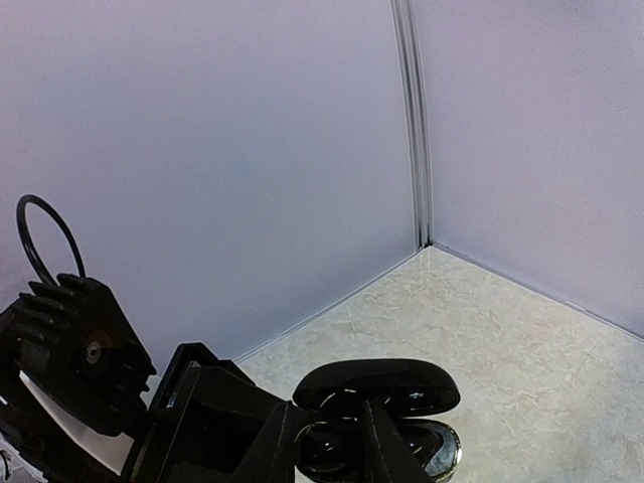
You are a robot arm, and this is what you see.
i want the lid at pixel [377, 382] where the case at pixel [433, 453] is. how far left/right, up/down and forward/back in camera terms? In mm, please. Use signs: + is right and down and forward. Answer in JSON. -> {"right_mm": 15, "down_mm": 19, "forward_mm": -14}
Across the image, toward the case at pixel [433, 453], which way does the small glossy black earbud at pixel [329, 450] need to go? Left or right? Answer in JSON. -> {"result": "right"}
